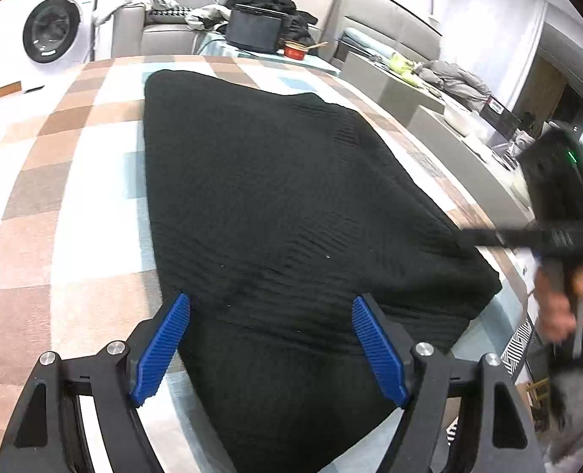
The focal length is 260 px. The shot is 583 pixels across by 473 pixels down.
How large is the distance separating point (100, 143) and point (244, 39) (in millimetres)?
1211

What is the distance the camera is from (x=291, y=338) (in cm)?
13.0

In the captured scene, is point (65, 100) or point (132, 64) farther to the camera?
point (132, 64)

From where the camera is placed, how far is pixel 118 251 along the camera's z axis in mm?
154

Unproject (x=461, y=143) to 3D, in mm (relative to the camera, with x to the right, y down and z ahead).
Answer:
(410, -215, 497)

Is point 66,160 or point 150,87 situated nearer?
point 66,160

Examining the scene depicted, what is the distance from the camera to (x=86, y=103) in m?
0.249

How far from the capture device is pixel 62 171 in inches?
6.77

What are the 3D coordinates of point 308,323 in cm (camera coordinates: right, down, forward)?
(1.0, 4.7, 13.5)

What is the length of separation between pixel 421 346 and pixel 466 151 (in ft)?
1.979

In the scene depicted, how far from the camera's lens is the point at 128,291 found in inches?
5.54

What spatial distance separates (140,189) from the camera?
194 millimetres

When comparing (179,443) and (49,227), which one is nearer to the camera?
(179,443)

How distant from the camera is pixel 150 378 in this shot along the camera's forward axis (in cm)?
6.2

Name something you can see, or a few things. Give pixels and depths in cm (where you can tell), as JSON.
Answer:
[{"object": "washing machine", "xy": [50, 29]}, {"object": "black knit garment", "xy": [277, 196]}, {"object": "laptop", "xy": [255, 29], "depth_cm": 98.9}, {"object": "checked tablecloth", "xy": [65, 196], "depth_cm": 15.9}, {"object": "sofa", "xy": [159, 31], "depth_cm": 117.3}]

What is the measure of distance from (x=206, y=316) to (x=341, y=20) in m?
3.411

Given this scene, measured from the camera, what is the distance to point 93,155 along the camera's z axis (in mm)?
198
